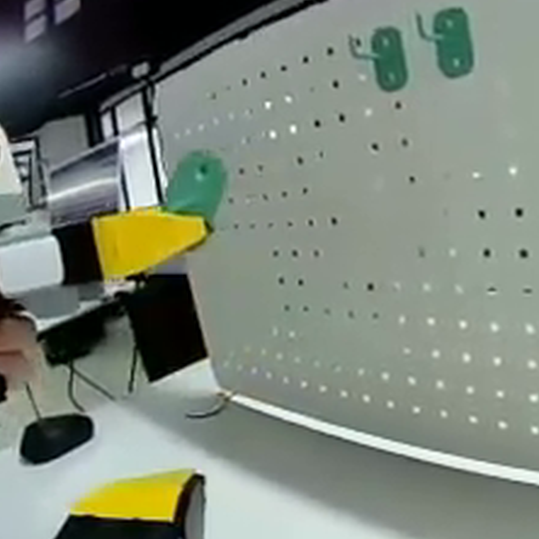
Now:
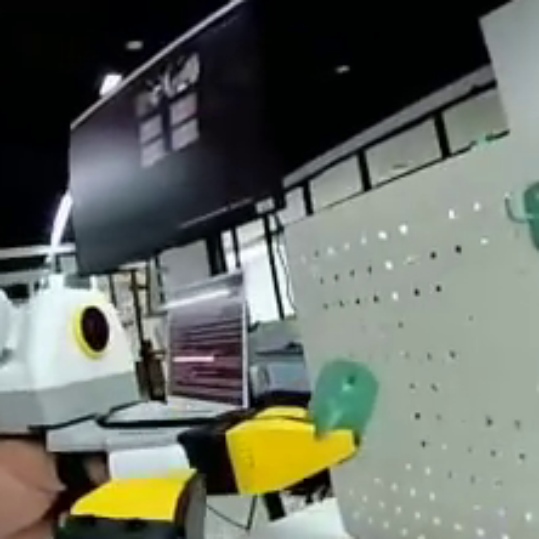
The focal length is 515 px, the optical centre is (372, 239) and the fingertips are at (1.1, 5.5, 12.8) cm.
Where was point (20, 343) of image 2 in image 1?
out of view
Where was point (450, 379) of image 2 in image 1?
[308, 237]
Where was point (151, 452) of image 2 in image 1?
[30, 245]
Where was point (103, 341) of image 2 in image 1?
out of view
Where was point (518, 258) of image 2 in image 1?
[364, 98]
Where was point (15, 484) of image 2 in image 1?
out of view
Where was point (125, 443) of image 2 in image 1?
[8, 241]
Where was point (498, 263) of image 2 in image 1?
[346, 102]
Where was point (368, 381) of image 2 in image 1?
[218, 169]
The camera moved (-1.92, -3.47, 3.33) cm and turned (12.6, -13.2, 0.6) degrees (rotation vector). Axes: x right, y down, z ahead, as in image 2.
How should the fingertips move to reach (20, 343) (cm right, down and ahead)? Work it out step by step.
Same point in image 1: out of view, so can't triangulate
Estimated depth ≈ 19.3 cm
Right of the camera ≈ -16.2 cm
Down from the camera ≈ 4.8 cm
Offset = (right, down, depth) - fingertips = (-16.2, 4.8, 19.3) - (1.1, 5.5, 12.8) = (-17.3, -0.7, 6.5) cm
Would the fingertips close on that exact spot? no
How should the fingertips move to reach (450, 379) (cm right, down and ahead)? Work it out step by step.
Same point in image 1: (308, 237)
Lens distortion: too large to triangulate
Estimated depth ≈ 38.4 cm
Right of the camera ≈ 6.0 cm
Down from the camera ≈ 10.9 cm
Offset = (right, down, depth) - fingertips = (6.0, 10.9, 38.4) - (1.1, 5.5, 12.8) = (4.9, 5.4, 25.6) cm
Would the fingertips close on that exact spot? no
